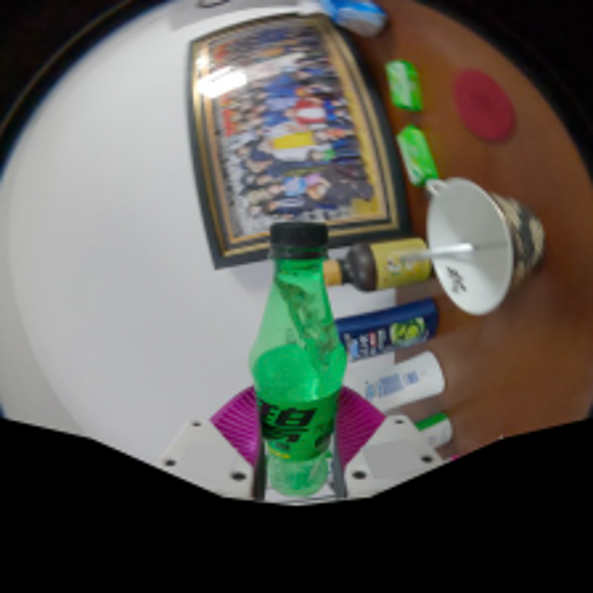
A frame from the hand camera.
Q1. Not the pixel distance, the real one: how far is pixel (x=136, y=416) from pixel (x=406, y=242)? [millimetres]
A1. About 961 millimetres apart.

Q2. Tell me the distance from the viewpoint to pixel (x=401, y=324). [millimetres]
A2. It's about 317 millimetres away.

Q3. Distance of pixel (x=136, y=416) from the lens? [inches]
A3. Depth: 23.6 inches.

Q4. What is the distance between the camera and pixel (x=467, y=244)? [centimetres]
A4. The depth is 15.6 centimetres.

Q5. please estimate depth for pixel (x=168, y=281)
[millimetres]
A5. I'd say 462 millimetres.

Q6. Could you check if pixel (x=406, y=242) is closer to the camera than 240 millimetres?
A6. no

